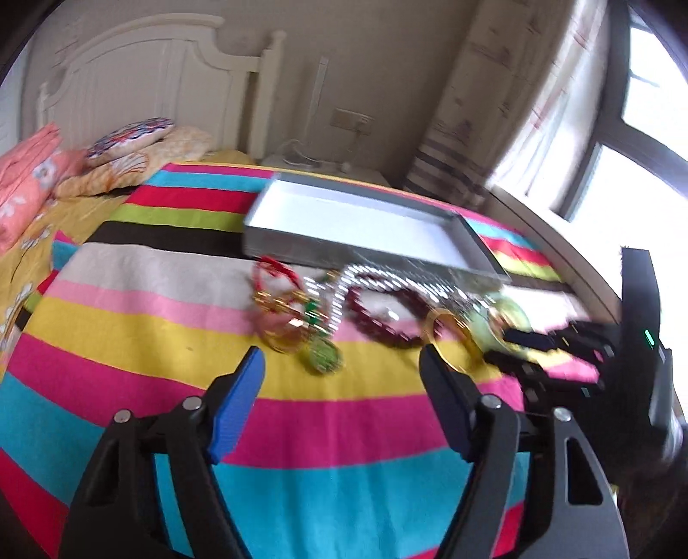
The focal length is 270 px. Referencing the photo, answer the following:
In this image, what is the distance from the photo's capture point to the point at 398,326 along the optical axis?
0.214 metres

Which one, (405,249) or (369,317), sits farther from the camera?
(405,249)

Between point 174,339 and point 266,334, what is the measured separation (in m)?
0.067

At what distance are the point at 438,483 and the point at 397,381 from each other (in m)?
0.079

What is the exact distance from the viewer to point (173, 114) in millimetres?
790

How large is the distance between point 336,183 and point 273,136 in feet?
2.744

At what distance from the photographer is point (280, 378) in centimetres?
15.6

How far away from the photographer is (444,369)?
3.62 inches

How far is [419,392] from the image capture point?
0.560 ft

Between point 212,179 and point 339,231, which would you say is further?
point 212,179

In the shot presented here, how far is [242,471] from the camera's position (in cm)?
10.6

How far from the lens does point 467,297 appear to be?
0.247 metres

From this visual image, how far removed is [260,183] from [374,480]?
0.398m

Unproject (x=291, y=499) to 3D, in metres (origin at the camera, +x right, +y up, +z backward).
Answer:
(-0.027, -0.112, -0.101)

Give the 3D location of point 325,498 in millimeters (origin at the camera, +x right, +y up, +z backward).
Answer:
(-9, -113, -105)

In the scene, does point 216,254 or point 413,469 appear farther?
point 216,254

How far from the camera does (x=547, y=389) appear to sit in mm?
126
